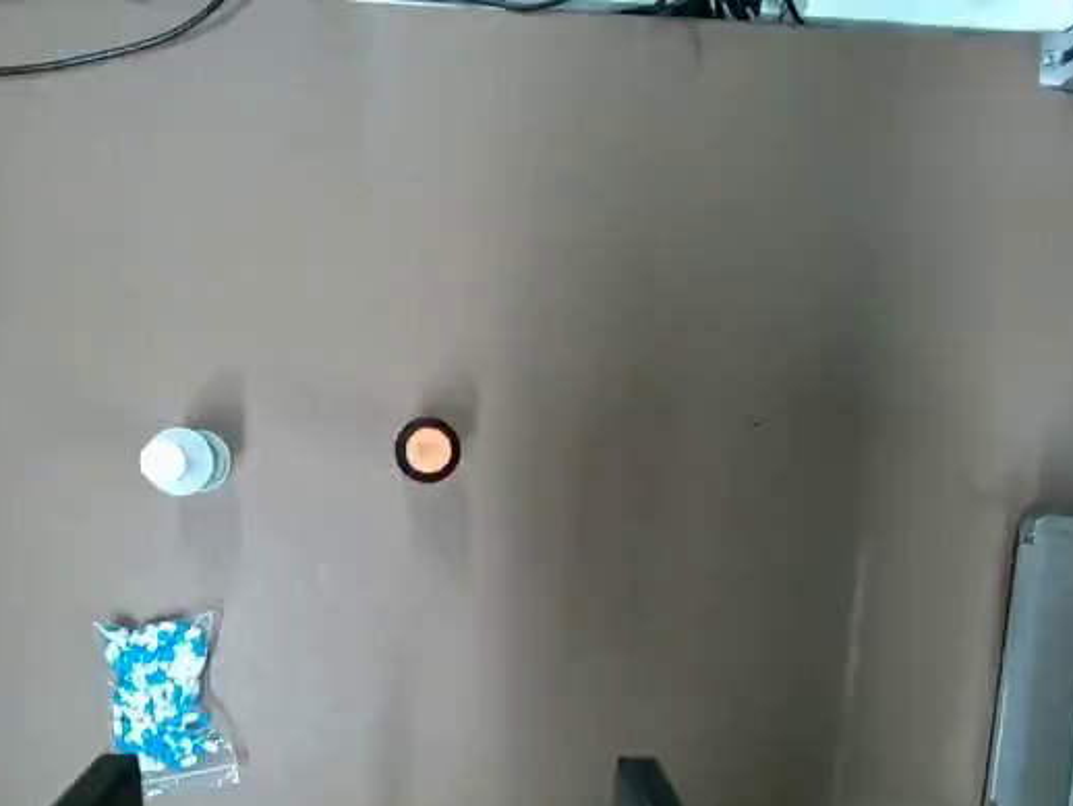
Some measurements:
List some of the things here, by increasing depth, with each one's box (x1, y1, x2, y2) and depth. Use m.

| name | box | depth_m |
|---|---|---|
| white plastic bottle | [139, 427, 232, 497] | 0.507 |
| bag of blue-white capsules | [95, 611, 242, 798] | 0.604 |

